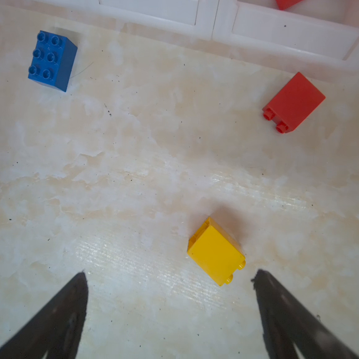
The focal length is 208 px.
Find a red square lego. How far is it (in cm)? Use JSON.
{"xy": [293, 102], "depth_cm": 18.4}
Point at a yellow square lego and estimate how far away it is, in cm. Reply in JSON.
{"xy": [216, 251], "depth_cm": 17.6}
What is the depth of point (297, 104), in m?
0.183
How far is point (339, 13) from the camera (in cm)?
19.1
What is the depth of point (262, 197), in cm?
20.1
